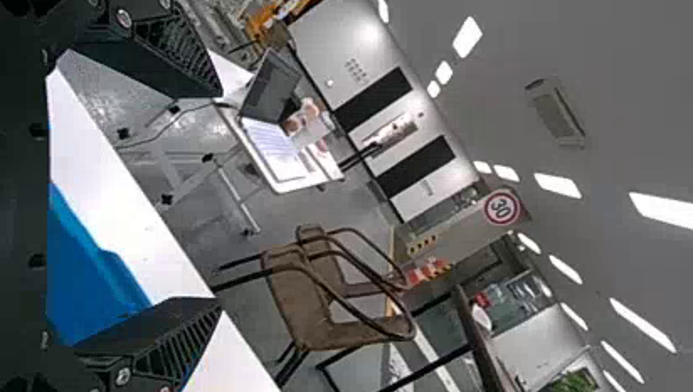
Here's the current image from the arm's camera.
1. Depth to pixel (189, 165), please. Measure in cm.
It's roughly 223 cm from the lens.
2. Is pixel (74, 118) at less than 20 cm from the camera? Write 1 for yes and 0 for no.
0
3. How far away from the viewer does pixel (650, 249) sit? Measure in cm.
That's 375 cm.
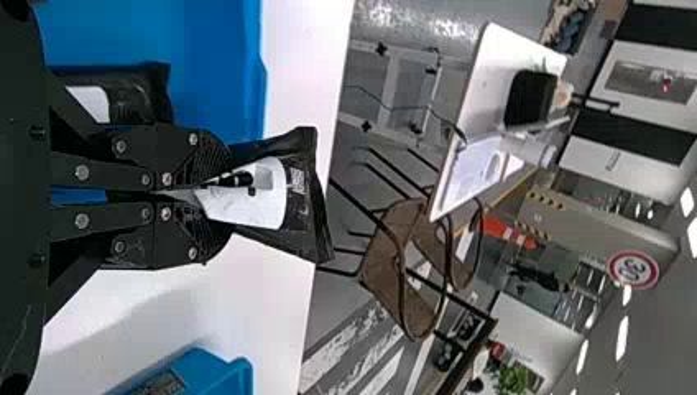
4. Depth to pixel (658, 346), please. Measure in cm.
It's roughly 508 cm from the lens.
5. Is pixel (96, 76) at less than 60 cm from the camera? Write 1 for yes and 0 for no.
1
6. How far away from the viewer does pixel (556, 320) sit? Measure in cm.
That's 972 cm.
